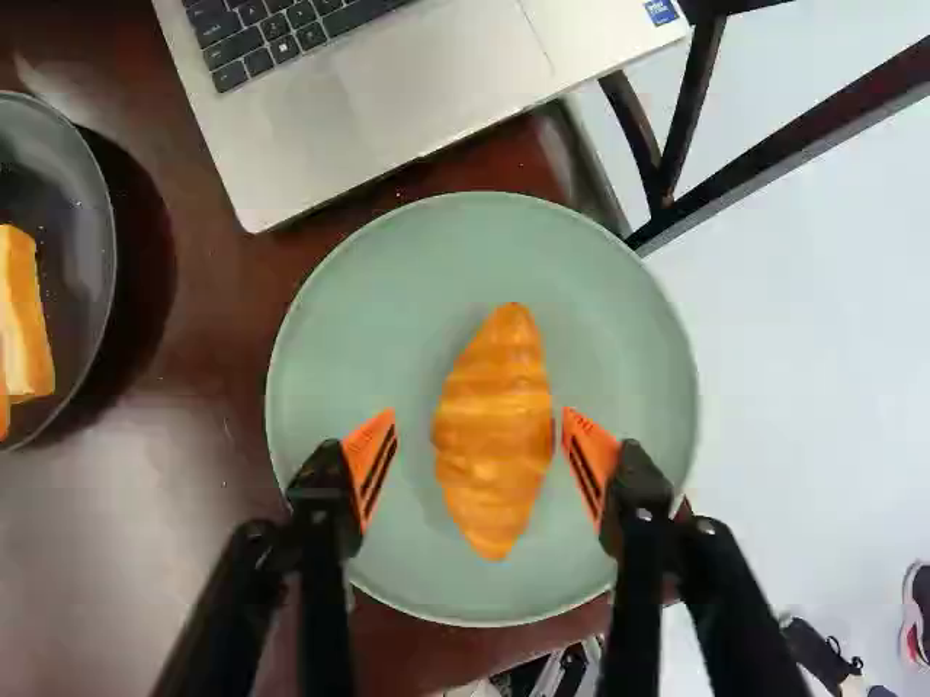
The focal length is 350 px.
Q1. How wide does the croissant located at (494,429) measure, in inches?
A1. Around 2.5 in

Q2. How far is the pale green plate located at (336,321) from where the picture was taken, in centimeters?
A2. Around 20.8 cm

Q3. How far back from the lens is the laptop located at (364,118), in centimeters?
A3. Around 21.0 cm

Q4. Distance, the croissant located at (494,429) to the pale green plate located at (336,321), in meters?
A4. Around 0.116 m

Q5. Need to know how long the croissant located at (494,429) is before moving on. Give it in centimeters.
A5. Around 13.7 cm

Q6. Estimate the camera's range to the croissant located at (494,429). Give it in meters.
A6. Around 0.172 m

